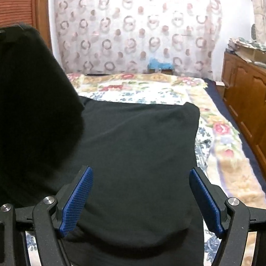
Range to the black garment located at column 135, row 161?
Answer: 0.239 metres
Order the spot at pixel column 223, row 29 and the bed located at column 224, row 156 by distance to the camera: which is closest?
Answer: the bed located at column 224, row 156
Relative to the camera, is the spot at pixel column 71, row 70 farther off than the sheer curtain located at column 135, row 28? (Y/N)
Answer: Y
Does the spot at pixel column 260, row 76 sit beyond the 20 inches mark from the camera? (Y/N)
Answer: Y
